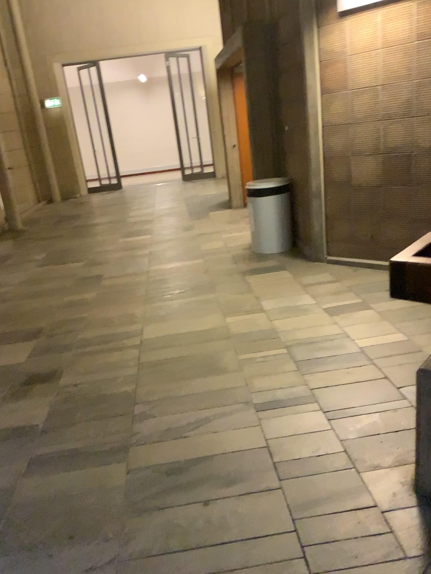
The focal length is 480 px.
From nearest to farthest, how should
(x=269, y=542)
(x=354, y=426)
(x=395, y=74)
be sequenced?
(x=269, y=542), (x=354, y=426), (x=395, y=74)

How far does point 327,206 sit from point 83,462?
302 centimetres

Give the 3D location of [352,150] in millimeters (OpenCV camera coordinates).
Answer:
(1131, -1071, 3906)

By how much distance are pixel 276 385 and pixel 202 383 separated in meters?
0.41

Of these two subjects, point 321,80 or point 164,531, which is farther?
point 321,80

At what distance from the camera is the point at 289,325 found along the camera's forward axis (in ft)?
10.4

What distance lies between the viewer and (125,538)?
1.65 m

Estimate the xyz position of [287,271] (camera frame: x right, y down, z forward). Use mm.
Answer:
(651, -84, 4258)

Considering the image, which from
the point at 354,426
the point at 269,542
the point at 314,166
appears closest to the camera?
the point at 269,542

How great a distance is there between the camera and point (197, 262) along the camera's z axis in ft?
15.8

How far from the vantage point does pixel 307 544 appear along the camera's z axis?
5.08 feet

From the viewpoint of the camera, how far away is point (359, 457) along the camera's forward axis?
1.89m

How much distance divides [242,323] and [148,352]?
2.26 ft

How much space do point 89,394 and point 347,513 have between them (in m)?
1.51

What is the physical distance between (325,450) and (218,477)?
0.46 meters

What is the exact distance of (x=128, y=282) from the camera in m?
4.44

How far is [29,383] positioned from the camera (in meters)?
2.81

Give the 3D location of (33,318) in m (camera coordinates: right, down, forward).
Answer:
(-1.45, 0.30, 3.82)

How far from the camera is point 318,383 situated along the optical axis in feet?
8.07

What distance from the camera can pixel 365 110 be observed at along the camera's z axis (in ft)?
12.2

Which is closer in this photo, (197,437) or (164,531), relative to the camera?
(164,531)

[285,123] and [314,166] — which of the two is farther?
[285,123]

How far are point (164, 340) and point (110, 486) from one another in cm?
134
